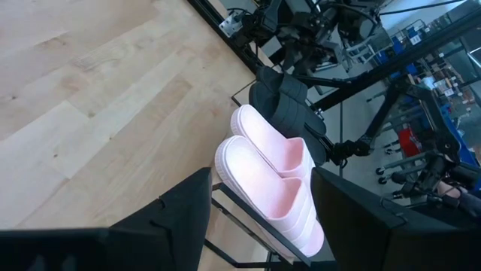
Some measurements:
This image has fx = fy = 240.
Q: Is the target, the pink slides located at (271, 173), left or right of where the fingers are?
A: right
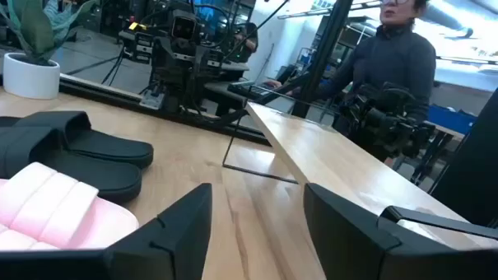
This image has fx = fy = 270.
Q: Is the target, the slides located at (41, 210), left or right of where the fingers are?
A: left
